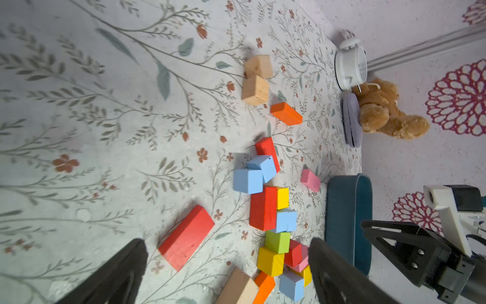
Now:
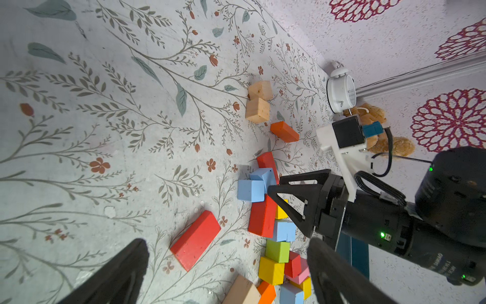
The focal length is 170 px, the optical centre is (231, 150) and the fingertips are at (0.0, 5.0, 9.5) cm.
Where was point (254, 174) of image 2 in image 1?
[252, 162]
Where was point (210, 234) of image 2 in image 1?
[203, 230]
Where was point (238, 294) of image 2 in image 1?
[235, 287]
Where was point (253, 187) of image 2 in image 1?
[250, 178]
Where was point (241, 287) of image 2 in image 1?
[238, 281]
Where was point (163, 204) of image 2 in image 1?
[147, 201]
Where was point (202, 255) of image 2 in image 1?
[195, 252]
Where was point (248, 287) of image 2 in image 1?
[245, 281]
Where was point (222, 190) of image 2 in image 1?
[216, 182]
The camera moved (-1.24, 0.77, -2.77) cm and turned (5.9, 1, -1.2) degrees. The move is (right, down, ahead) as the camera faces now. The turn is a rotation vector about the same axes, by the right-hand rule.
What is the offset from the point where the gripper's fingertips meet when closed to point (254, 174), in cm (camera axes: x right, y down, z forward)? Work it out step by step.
In image 1: (252, 162)
Lens distortion: small
Without the rotation = (252, 162) rotated by (-5.9, -1, 1.2) degrees = (249, 180)
Disparity in y = 180 - 174 = 6 px, too small to triangulate
Estimated depth ≈ 28.0 cm
Right of the camera ≈ 3.8 cm
Down from the camera ≈ 3.7 cm
From the fingertips = (right, down, depth) - fingertips = (3.8, 3.7, 28.0) - (0.0, 5.0, 9.5) = (3.8, -1.3, 18.5) cm
Between the fingers? no
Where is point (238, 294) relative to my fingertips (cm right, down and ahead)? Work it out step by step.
In image 1: (235, 287)
Lens distortion: small
Without the rotation = (235, 287) rotated by (-5.9, -1, 1.2) degrees = (229, 319)
Disparity in y = 319 - 294 = 25 px
Pixels from centre = 319 - 150 = 169 px
Depth = (focal length * move down - pixels from centre * move ahead) / disparity = (170 * 0.77 - 169 * (-2.77)) / 25 = (130.9 - (-468.13)) / 25 = 599.03 / 25 = 24.0 cm
Right of the camera ≈ 1.1 cm
Down from the camera ≈ 19.0 cm
From the fingertips = (right, down, depth) - fingertips = (1.1, 19.0, 24.0) - (0.0, 5.0, 9.5) = (1.1, 14.0, 14.5) cm
Between the fingers? no
